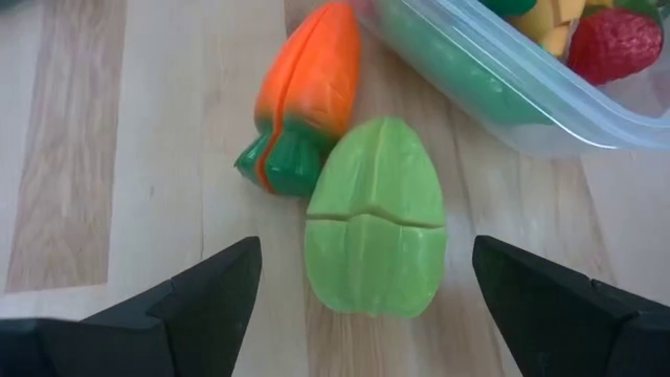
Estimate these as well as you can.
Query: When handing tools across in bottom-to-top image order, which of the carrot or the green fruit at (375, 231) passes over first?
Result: the green fruit
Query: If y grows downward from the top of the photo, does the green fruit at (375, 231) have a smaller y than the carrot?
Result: no
